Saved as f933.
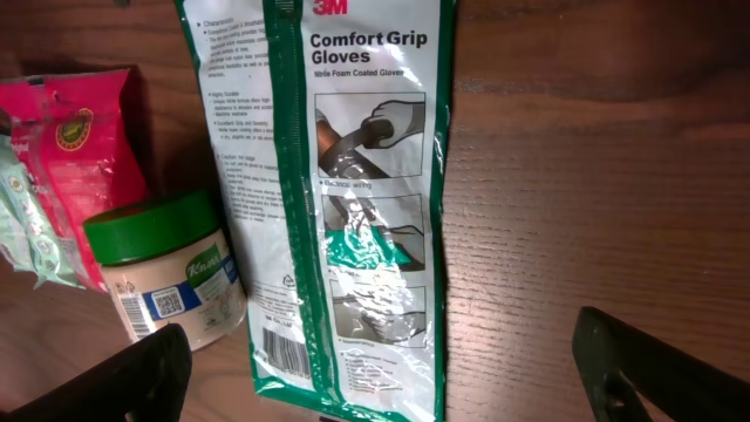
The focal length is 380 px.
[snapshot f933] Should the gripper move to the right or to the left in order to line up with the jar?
left
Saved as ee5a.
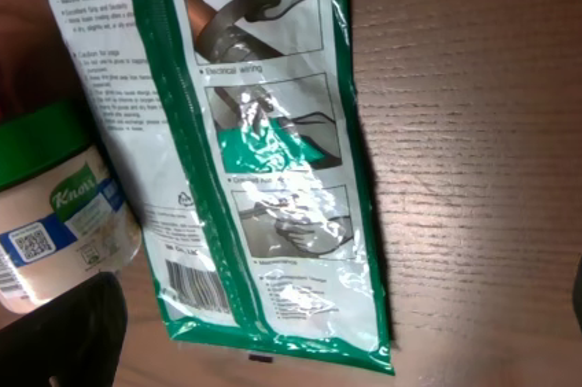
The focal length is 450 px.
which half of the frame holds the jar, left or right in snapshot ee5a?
left
